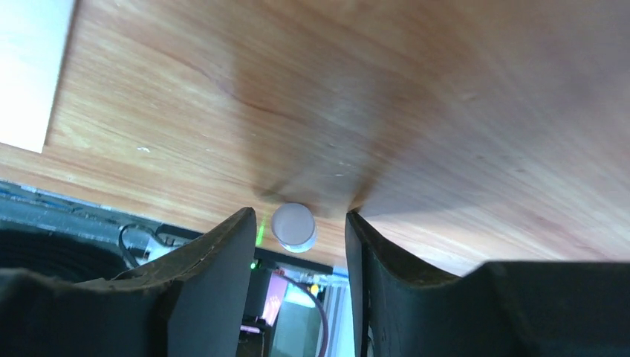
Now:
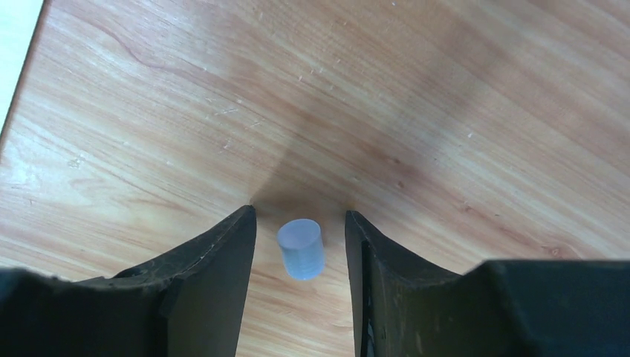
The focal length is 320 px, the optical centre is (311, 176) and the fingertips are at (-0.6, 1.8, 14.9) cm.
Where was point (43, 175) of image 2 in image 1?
[107, 148]
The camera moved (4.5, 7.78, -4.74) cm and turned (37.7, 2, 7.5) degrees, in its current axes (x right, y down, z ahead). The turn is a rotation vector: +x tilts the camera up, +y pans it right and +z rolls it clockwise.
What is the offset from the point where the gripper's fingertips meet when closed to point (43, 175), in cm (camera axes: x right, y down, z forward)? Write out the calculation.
Same point in image 1: (107, 148)
Lens distortion: small
Corrected for the turn = (107, 148) rotated by (-37.7, -2, -7.5) degrees = (56, 422)
Disparity in y = 422 - 175 = 247 px
Pixels from centre = 422 - 176 = 246 px
Depth = (focal length · move down - pixels from centre · move ahead) / disparity = (320 · 7.78 - 246 · (-4.74)) / 247 = (2489.6 - (-1166.04)) / 247 = 3655.64 / 247 = 14.8 cm
Right of the camera ≈ -12.6 cm
Down from the camera ≈ -0.1 cm
From the fingertips = (right, down, depth) - fingertips = (-12.6, -0.1, 14.8) - (-0.6, 1.8, 14.9) = (-12.0, -1.9, -0.1) cm
Would the fingertips close on that exact spot? no
